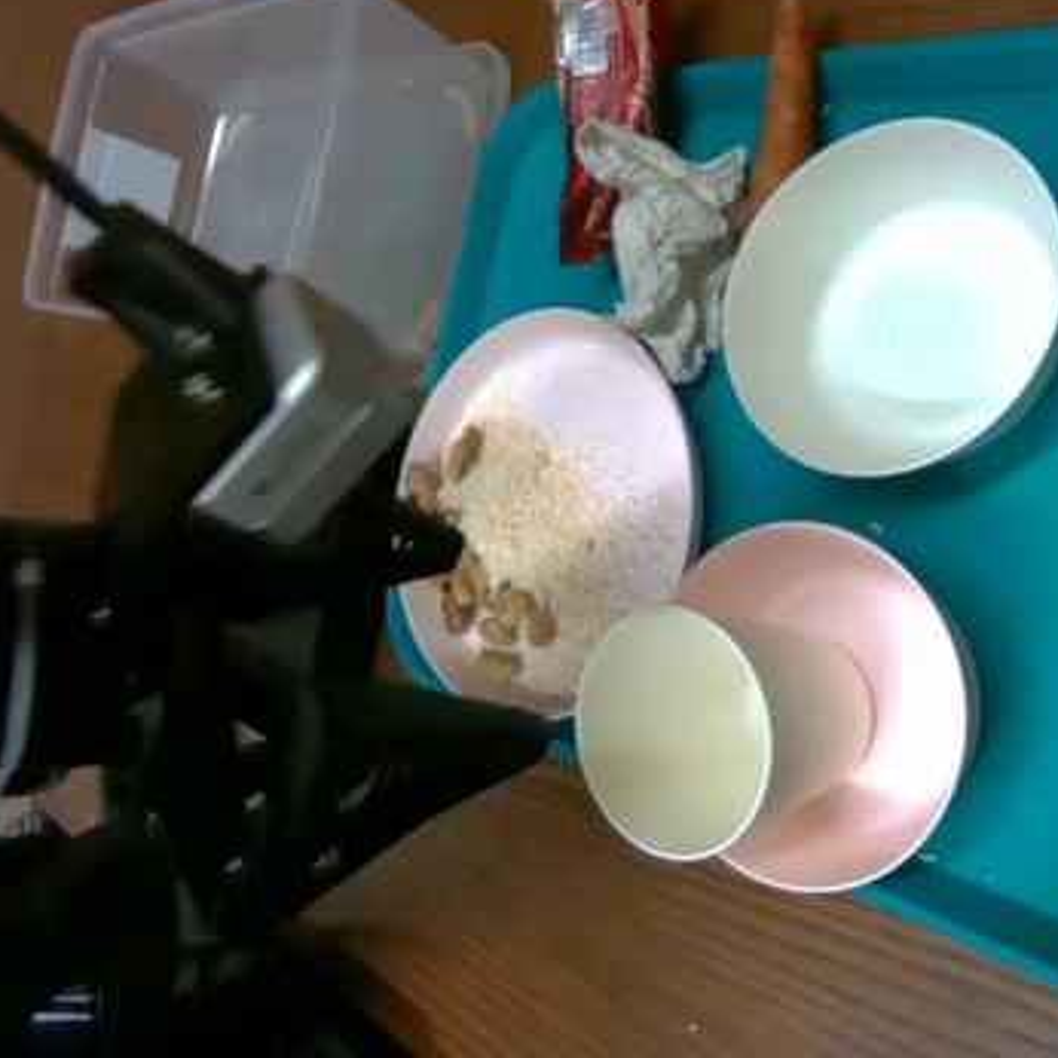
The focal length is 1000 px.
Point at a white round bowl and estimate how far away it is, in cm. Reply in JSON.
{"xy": [897, 273], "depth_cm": 35.7}
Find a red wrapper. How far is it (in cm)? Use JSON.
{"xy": [606, 7], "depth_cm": 43.2}
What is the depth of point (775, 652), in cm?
30.6
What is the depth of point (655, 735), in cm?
31.0
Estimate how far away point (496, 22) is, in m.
0.541
